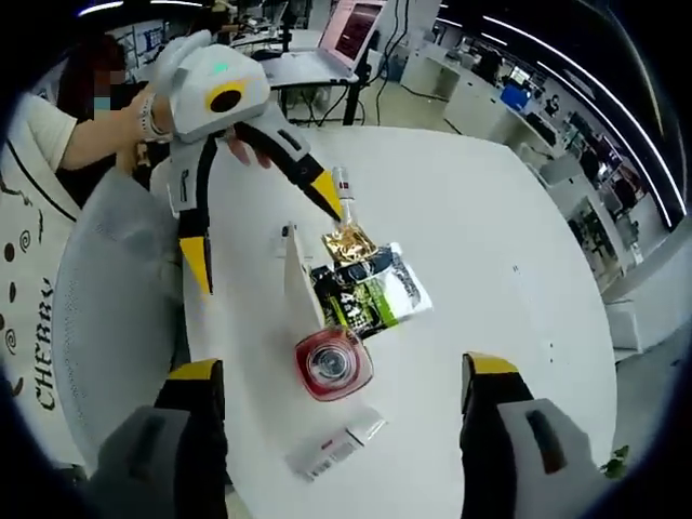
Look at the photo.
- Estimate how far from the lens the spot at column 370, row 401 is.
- 24.1 centimeters.
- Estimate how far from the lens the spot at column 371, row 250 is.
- 34.2 centimeters.
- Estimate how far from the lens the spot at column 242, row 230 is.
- 33.0 centimeters.
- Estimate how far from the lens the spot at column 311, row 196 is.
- 19.5 centimeters.
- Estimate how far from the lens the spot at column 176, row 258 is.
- 30.5 centimeters.
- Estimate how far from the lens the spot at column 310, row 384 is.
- 11.0 centimeters.
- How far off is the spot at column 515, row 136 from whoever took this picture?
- 171.7 centimeters.
